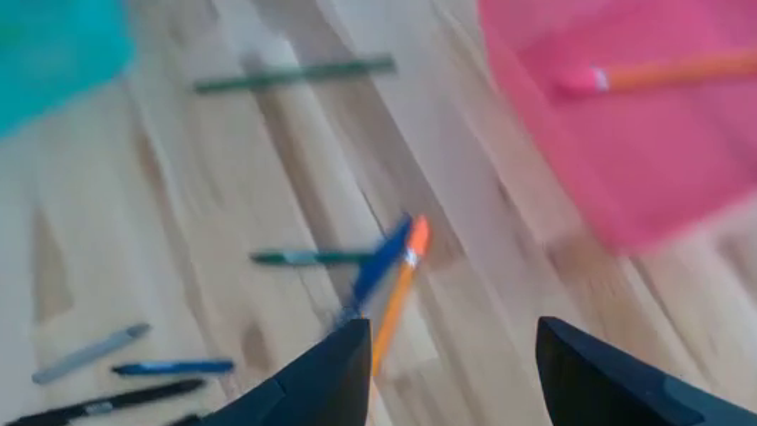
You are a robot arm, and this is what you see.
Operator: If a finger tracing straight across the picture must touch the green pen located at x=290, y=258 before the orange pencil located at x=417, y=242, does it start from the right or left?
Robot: left
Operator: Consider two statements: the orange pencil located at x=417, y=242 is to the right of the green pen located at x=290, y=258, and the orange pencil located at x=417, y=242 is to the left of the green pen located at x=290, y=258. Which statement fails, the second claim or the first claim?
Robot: the second claim
